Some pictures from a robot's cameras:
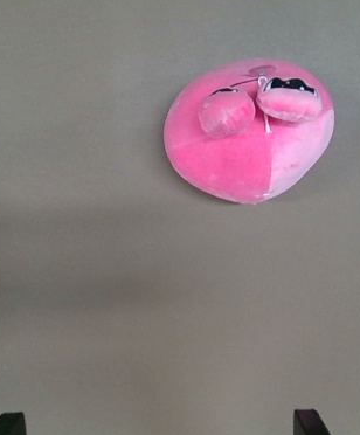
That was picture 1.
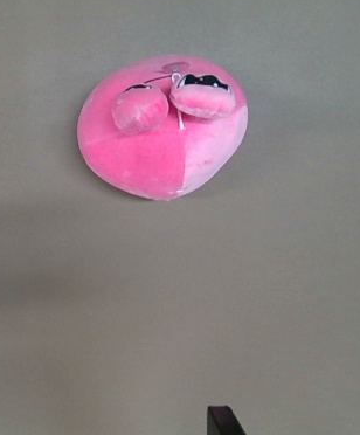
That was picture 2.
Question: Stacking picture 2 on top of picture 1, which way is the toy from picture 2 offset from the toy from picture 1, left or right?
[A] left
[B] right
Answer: [A]

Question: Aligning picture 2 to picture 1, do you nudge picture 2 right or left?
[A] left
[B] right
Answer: [B]

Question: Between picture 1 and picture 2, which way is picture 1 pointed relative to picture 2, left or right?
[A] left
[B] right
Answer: [A]

